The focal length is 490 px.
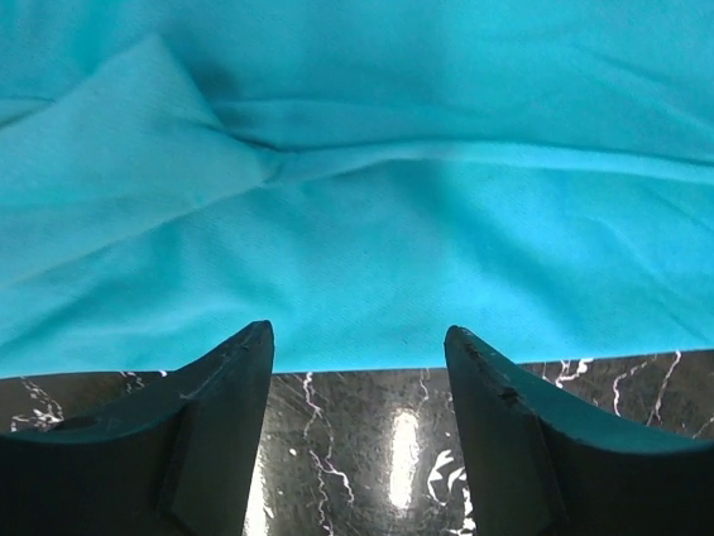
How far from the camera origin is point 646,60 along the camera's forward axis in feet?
0.55

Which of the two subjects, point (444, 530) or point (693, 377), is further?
point (444, 530)

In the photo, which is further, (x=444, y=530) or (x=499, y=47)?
(x=444, y=530)

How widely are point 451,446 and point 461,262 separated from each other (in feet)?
0.35

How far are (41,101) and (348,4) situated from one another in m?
0.11

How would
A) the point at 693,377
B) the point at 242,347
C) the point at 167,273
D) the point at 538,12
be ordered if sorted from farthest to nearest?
the point at 693,377 → the point at 167,273 → the point at 538,12 → the point at 242,347

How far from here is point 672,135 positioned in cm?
17.6

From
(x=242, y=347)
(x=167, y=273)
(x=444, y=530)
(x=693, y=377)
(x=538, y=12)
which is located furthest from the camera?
(x=444, y=530)

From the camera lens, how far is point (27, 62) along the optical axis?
173 mm

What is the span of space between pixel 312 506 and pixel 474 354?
0.628 ft

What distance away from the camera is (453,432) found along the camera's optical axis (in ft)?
0.80

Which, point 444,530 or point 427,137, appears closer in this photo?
point 427,137

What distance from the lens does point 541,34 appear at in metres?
0.17

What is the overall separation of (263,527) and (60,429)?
235mm

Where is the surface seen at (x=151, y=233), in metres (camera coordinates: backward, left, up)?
(-0.184, 0.076, 0.013)

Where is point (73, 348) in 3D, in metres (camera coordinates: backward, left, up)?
(-0.208, 0.119, -0.034)

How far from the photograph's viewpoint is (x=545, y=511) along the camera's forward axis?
0.227ft

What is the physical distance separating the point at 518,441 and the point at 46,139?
0.553ft

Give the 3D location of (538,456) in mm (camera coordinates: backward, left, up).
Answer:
(-72, -27, -28)

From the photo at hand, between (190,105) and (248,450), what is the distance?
10.9 cm

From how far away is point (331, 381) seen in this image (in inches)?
9.11

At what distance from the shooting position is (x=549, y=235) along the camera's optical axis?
192mm

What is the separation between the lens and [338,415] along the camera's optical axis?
0.24m
